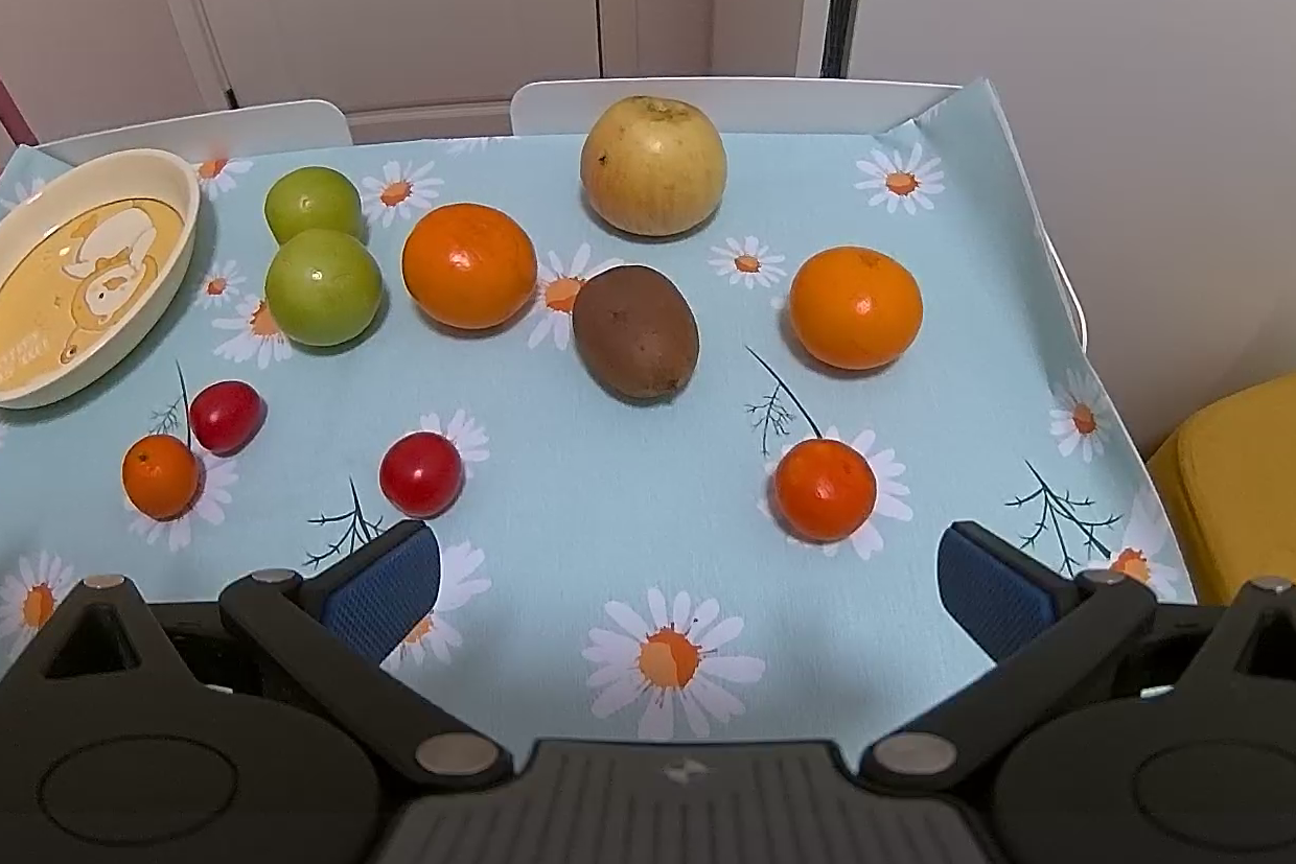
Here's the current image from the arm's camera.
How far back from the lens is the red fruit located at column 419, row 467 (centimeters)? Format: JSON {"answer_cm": 28.3}
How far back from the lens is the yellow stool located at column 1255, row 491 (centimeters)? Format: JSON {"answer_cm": 65.9}
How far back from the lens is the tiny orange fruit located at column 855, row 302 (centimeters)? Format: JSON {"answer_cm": 31.9}
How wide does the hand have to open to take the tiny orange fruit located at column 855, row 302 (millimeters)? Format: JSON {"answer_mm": 58}
